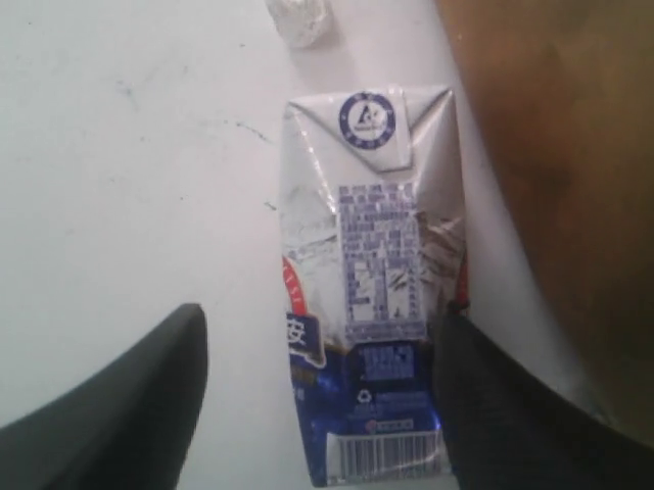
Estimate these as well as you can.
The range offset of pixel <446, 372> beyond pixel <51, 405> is 3.8 centimeters.
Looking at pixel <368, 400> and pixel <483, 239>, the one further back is pixel <483, 239>.
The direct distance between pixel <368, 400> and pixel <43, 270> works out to 11.7 centimeters.
